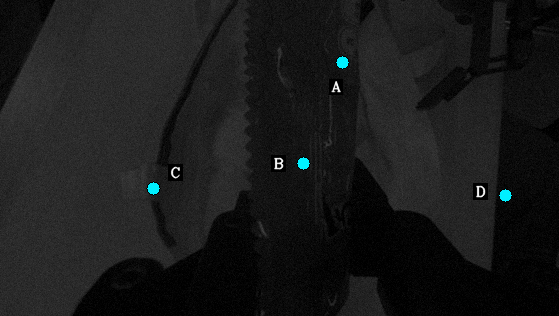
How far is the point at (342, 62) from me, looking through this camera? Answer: 79mm.
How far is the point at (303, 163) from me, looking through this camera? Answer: 72mm.
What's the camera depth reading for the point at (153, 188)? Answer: 185mm.
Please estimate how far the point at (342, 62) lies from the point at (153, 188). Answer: 153mm.
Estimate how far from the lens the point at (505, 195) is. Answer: 399mm.
